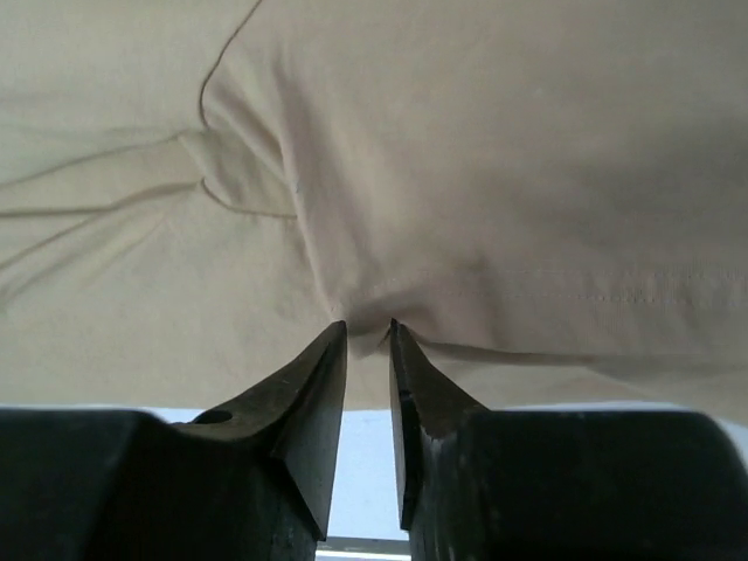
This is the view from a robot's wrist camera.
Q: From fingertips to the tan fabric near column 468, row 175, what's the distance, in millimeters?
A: 59
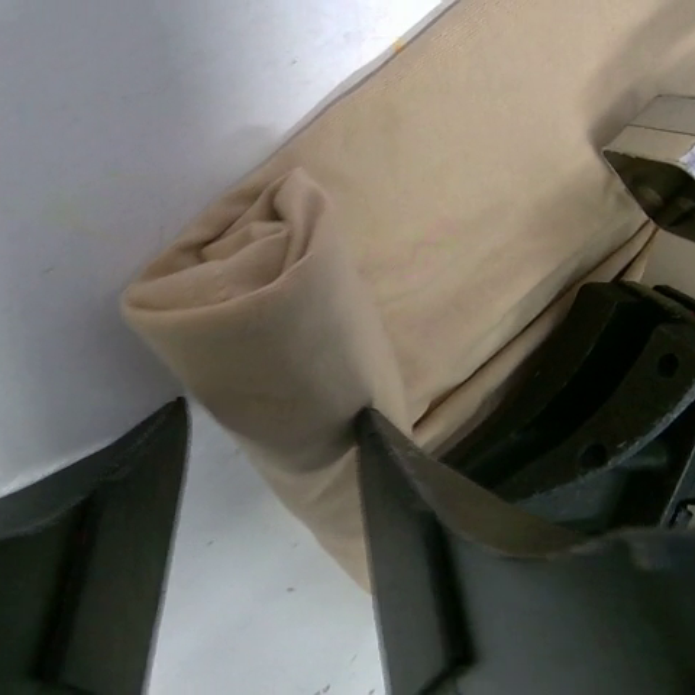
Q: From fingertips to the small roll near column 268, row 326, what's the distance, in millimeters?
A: 33
